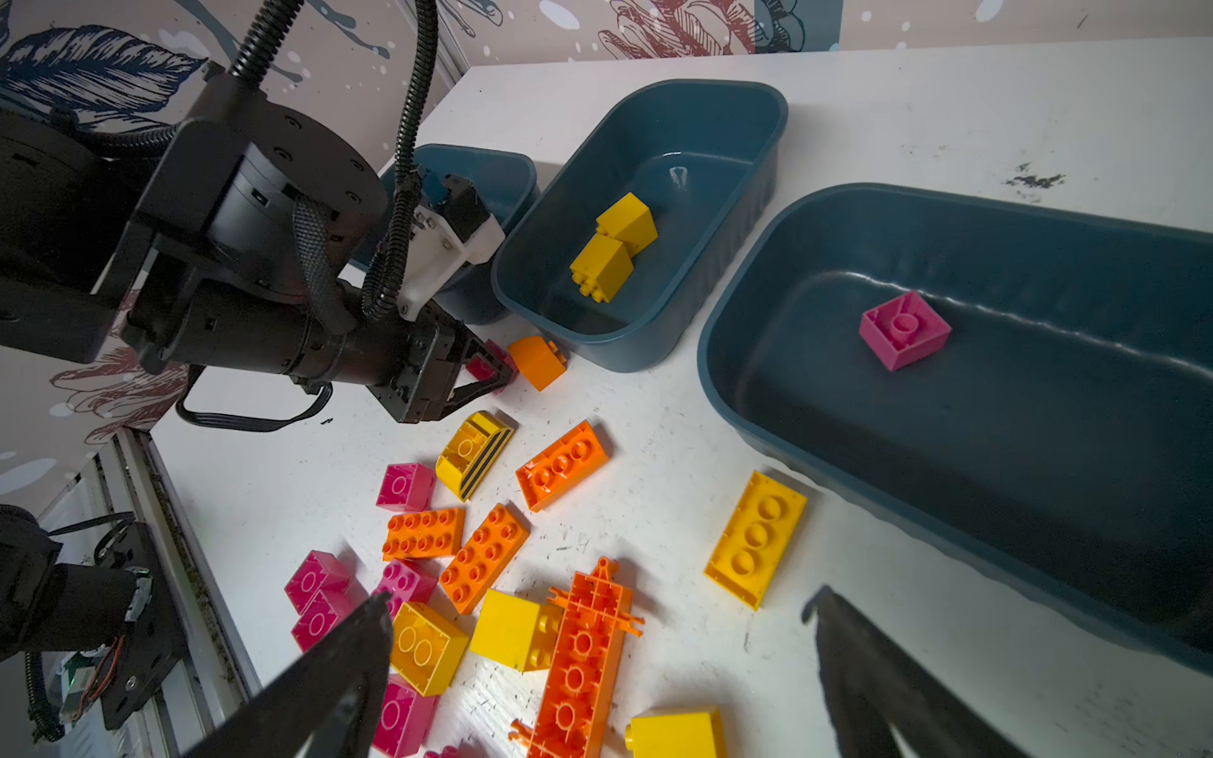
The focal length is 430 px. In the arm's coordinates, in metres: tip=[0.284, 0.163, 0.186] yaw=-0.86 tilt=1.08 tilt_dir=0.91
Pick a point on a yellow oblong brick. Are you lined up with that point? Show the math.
Yellow oblong brick: pixel (755, 537)
Where the gripper would land if it went straight down: (715, 645)
Offset right in the picture ~ 0.032 m
Offset up in the picture ~ 0.048 m
Picture right, in the arm's axes = (cos(yaw), sin(yaw)) = (cos(-0.86), sin(-0.86)) = (0.652, -0.758)
Picture up, in the arm's axes = (-sin(yaw), cos(yaw)) = (0.758, 0.652)
Move = offset right * picture right + offset up * picture up = 0.032 * (0.652, -0.758) + 0.048 * (0.758, 0.652) = (0.057, 0.007) m
New position = tip + move = (0.284, 0.163) + (0.057, 0.007) = (0.341, 0.170) m
Length of the move = sqrt(0.057**2 + 0.007**2) = 0.057 m
Lined up (within 0.02 m)? 0.057 >= 0.02, so no
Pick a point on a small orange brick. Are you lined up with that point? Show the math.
Small orange brick: pixel (537, 360)
Where the gripper would land if it went straight down: (715, 645)
Offset right in the picture ~ -0.104 m
Offset up in the picture ~ 0.181 m
Picture right, in the arm's axes = (cos(yaw), sin(yaw)) = (cos(-0.86), sin(-0.86)) = (0.652, -0.758)
Picture up, in the arm's axes = (-sin(yaw), cos(yaw)) = (0.758, 0.652)
Move = offset right * picture right + offset up * picture up = -0.104 * (0.652, -0.758) + 0.181 * (0.758, 0.652) = (0.069, 0.197) m
New position = tip + move = (0.284, 0.163) + (0.069, 0.197) = (0.353, 0.360) m
Length of the move = sqrt(0.069**2 + 0.197**2) = 0.209 m
Lined up (within 0.02 m)? 0.209 >= 0.02, so no
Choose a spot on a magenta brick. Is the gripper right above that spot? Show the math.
Magenta brick: pixel (905, 330)
Where the gripper would land if it went straight down: (715, 645)
Offset right in the picture ~ 0.139 m
Offset up in the picture ~ 0.149 m
Picture right, in the arm's axes = (cos(yaw), sin(yaw)) = (cos(-0.86), sin(-0.86)) = (0.652, -0.758)
Picture up, in the arm's axes = (-sin(yaw), cos(yaw)) = (0.758, 0.652)
Move = offset right * picture right + offset up * picture up = 0.139 * (0.652, -0.758) + 0.149 * (0.758, 0.652) = (0.204, -0.008) m
New position = tip + move = (0.284, 0.163) + (0.204, -0.008) = (0.488, 0.155) m
Length of the move = sqrt(0.204**2 + (-0.008)**2) = 0.204 m
Lined up (within 0.02 m)? 0.204 >= 0.02, so no
